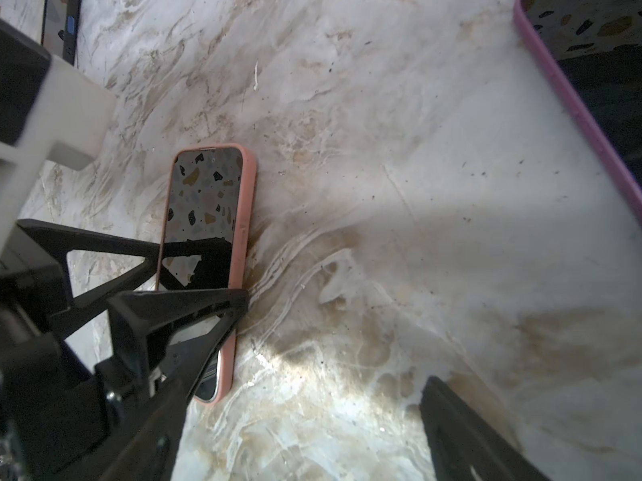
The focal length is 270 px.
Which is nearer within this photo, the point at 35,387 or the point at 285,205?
the point at 35,387

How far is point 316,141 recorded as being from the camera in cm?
15.0

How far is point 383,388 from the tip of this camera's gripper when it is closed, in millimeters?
50

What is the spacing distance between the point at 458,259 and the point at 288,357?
0.320 feet

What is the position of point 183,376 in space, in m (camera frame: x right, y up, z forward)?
(-0.064, -0.059, 0.123)

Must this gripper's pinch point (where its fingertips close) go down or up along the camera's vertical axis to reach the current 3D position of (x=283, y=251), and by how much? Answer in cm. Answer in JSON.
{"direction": "up", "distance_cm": 4.4}

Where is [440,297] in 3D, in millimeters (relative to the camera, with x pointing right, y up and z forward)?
(51, -23, 119)

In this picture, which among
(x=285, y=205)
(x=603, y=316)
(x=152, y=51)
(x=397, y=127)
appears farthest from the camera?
(x=152, y=51)

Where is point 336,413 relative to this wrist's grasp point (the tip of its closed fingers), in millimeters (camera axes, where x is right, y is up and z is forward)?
(14, -30, 41)

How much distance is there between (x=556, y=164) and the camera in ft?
0.35

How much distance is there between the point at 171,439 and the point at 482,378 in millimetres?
114

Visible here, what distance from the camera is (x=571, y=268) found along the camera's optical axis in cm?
10.2

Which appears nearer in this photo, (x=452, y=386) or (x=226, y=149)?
(x=452, y=386)

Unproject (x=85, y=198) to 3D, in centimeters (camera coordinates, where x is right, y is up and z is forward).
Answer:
(-24.0, 4.1, 26.0)

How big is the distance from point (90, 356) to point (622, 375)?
34.8 cm

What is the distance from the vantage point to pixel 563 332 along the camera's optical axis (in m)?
0.10

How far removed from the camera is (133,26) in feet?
0.79

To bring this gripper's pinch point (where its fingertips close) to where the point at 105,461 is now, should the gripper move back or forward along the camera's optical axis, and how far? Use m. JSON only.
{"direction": "back", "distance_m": 0.036}

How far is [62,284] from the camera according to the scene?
0.11m

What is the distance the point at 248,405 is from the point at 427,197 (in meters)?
0.15

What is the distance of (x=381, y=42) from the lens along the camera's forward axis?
138 mm

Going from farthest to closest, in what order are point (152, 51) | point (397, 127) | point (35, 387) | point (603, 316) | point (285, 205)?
point (152, 51)
point (285, 205)
point (397, 127)
point (603, 316)
point (35, 387)

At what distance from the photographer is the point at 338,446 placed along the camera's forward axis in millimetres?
134

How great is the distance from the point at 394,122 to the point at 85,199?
11.97 inches

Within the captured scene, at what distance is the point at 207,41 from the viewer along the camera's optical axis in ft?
0.64

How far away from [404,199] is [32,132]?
0.449 ft

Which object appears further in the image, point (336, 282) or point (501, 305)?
point (336, 282)
